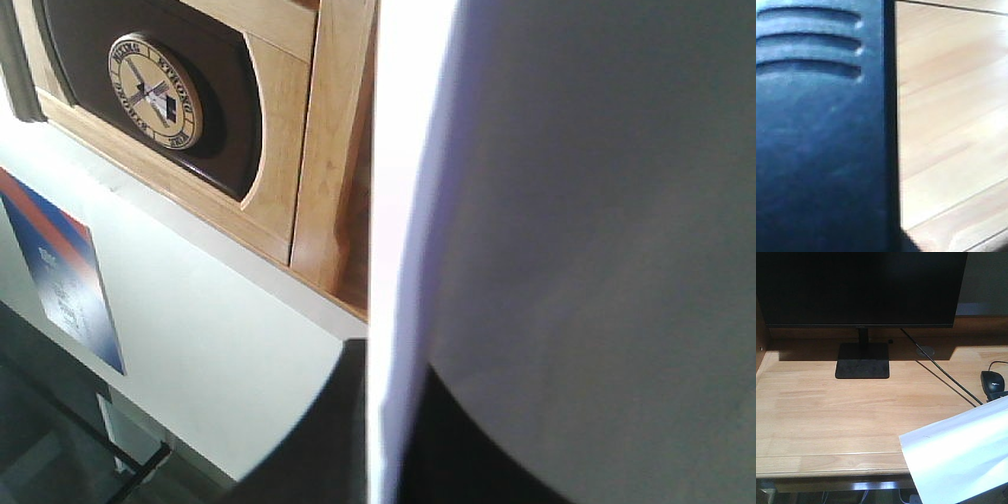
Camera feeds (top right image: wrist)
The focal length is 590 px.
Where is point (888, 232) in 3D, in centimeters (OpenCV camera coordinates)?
(0.1, 1.7, 9.8)

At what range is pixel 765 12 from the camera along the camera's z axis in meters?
0.108

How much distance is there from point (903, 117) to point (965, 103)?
6.5 centimetres

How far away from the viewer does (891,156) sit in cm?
10.3

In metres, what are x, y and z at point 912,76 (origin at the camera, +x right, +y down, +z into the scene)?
(0.032, -0.053, 0.646)

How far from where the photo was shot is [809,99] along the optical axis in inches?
4.04

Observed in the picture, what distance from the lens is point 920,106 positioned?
60.3 cm

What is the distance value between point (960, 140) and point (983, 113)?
47mm

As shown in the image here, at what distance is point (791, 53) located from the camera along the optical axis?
0.105m

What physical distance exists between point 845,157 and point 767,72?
0.067ft

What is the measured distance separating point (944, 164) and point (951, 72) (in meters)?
0.144

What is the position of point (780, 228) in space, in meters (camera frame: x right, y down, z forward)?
(-0.016, 0.017, 0.094)

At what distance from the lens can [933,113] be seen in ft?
1.951

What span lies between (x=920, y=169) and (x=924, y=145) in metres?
0.032

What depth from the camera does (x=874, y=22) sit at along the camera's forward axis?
11.1 cm

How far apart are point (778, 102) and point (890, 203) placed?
26mm

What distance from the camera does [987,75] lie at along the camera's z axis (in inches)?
25.32

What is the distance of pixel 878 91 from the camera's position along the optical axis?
0.106 meters
